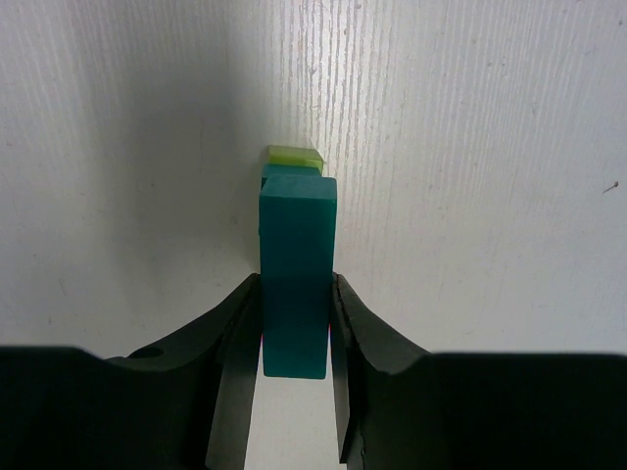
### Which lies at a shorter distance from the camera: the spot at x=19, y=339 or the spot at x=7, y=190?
The spot at x=7, y=190, it seems.

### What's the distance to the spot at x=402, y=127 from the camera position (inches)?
It's about 7.7 in away.

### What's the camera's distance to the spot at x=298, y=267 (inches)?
Somewhere near 5.2 in.

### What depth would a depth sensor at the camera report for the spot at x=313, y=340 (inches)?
Somewhere near 5.7 in.

